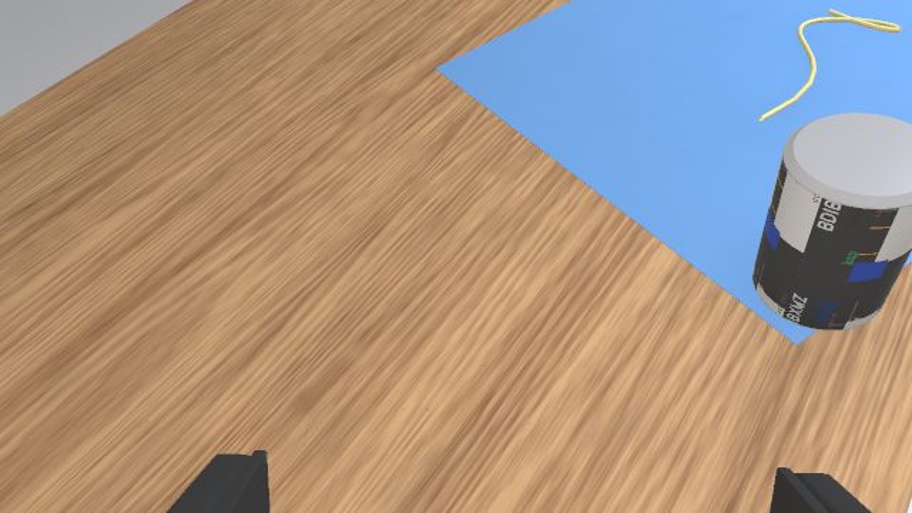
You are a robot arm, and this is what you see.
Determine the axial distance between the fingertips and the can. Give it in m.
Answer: Approx. 0.21 metres.
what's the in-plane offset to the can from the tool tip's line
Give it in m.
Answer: Right 0.18 metres; up 0.01 metres.
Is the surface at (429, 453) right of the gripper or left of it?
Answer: Left.
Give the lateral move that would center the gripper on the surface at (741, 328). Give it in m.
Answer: Right 0.16 metres.
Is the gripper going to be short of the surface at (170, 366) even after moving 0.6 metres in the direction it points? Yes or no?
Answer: No.
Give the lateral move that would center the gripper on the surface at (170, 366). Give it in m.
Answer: Left 0.23 metres.
